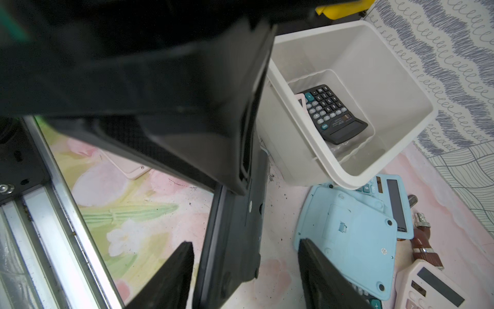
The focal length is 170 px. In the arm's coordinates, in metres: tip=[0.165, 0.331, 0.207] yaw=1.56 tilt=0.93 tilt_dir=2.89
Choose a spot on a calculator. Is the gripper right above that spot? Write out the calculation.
Calculator: at (338, 126)
Spot straight below the gripper: (206, 240)
Offset right in the image ~ 0.262 m
Offset up in the image ~ 0.214 m
Image right, in the arm's axes = (cos(yaw), sin(yaw)) = (cos(1.56), sin(1.56)) = (0.011, 1.000)
Image up, in the arm's axes = (-sin(yaw), cos(yaw)) = (-1.000, 0.011)
Move = offset right * image right + offset up * image up = 0.262 * (0.011, 1.000) + 0.214 * (-1.000, 0.011) = (-0.211, 0.264) m
Goal = tip + move = (0.165, 0.331) + (-0.211, 0.264) = (-0.046, 0.595) m
Distance to move = sqrt((-0.211)**2 + 0.264**2) = 0.338 m
Lined up (within 0.02 m)? 0.338 >= 0.02, so no
